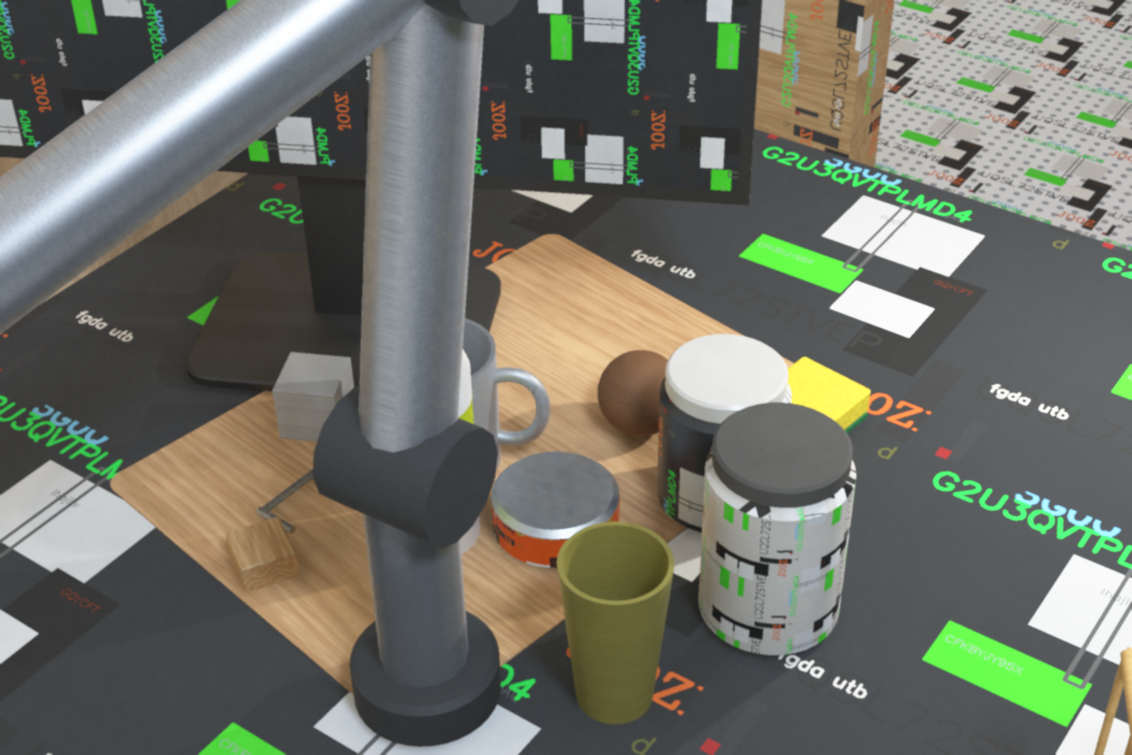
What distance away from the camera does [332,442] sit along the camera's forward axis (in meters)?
0.88

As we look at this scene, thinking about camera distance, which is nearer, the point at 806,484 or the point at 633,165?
the point at 806,484

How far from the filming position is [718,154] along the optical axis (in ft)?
3.80

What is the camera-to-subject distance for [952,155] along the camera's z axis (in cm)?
300.7

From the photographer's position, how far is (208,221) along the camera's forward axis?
4.696ft

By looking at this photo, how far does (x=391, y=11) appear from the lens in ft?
2.43

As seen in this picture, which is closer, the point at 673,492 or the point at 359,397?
the point at 359,397

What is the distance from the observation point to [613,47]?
111.9cm

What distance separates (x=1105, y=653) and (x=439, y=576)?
16.58 inches

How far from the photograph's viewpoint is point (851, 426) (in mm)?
1199

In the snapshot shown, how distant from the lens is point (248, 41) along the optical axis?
0.72m

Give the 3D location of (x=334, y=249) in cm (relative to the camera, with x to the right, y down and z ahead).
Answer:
(-17.5, -9.7, 126.8)

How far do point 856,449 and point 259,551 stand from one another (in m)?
0.42

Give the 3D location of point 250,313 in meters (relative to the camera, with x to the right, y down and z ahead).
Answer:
(-0.246, -0.050, 1.308)

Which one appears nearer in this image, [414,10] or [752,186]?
[414,10]

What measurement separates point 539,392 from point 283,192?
440mm

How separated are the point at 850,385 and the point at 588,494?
0.23 metres
